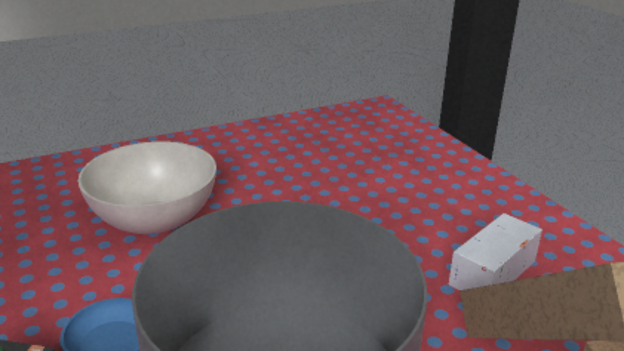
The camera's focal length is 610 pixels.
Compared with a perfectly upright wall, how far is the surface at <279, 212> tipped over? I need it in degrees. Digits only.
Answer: 0
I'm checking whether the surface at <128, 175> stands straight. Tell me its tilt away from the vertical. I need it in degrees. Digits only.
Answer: 31
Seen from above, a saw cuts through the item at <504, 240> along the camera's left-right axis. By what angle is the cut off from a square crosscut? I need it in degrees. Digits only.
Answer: 43
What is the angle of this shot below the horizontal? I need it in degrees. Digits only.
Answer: 29
